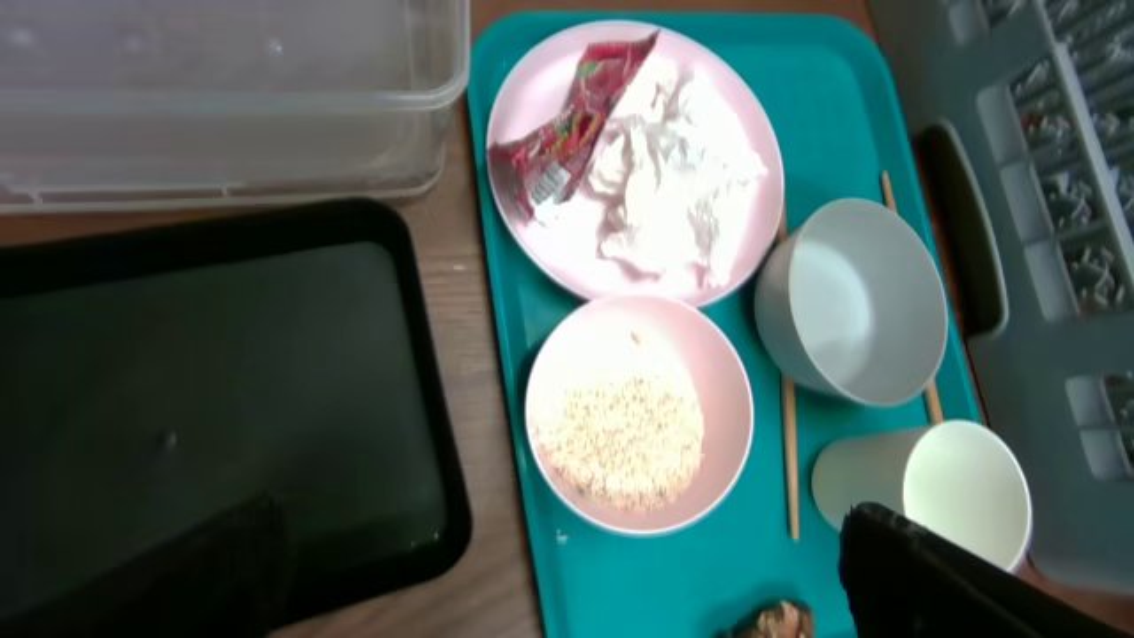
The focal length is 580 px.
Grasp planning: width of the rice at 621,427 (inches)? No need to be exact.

It measures about 4 inches.

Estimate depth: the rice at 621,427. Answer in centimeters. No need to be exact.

About 31 centimeters.

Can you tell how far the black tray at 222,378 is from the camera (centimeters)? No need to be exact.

Looks like 29 centimeters.

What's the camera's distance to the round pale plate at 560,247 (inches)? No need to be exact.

It's about 13 inches away.

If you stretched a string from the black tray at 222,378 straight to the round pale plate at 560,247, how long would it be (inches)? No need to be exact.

Roughly 8 inches in a straight line.

